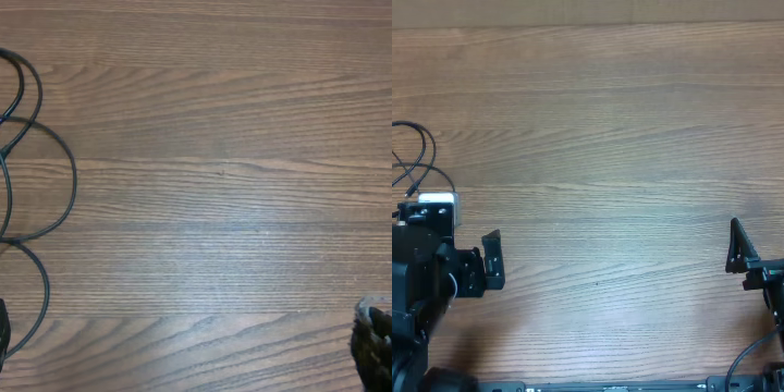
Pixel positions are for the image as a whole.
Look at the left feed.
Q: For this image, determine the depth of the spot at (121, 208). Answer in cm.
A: About 35.6 cm.
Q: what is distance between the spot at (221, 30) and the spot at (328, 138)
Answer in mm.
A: About 195 mm.
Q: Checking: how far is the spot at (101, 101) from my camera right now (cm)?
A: Depth: 39.8 cm.
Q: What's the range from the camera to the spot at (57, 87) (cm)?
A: Estimated at 39.8 cm.
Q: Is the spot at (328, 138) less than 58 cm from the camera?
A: Yes
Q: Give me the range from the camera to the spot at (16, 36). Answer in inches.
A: The camera is 16.5 in from the spot at (16, 36).
